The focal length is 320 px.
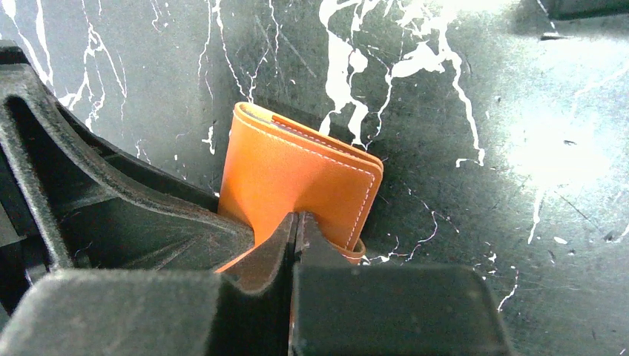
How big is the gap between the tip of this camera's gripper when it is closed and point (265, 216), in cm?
1.9

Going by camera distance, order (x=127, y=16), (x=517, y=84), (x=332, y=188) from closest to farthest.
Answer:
(x=517, y=84) < (x=332, y=188) < (x=127, y=16)

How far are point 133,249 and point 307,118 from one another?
0.298 ft

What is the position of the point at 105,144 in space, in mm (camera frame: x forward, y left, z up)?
(133, 87, 15)

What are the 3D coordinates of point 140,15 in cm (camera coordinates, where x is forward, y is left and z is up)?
(16.3, 9.0, 8.5)

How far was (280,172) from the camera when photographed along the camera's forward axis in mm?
145

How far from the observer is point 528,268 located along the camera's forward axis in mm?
136

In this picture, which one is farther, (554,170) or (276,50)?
(276,50)

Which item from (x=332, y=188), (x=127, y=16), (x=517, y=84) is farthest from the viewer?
(x=127, y=16)

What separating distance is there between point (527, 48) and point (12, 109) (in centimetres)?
15.0

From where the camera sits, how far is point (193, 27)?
15.4 centimetres

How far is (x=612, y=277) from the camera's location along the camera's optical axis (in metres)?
0.12

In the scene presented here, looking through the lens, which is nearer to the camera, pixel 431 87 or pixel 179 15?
pixel 431 87

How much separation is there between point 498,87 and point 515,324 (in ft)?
0.36

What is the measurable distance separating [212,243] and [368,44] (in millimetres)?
111

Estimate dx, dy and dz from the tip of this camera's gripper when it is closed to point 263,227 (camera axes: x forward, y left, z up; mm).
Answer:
(13, 18, -6)

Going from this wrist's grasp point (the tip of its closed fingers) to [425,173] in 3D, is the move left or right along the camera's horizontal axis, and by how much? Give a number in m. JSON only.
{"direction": "right", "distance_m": 0.055}

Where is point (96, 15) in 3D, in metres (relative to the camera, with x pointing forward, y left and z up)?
(0.175, 0.120, 0.091)

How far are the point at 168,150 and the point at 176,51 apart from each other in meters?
0.06

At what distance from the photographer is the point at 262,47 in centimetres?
14.4

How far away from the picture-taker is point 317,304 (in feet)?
0.10

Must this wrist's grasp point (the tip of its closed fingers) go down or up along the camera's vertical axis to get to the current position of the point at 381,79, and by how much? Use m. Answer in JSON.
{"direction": "up", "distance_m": 0.059}

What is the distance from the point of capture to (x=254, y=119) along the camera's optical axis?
14.4 centimetres

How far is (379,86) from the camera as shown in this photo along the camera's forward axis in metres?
0.13

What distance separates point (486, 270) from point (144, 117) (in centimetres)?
20.1

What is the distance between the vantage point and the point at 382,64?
0.13 meters
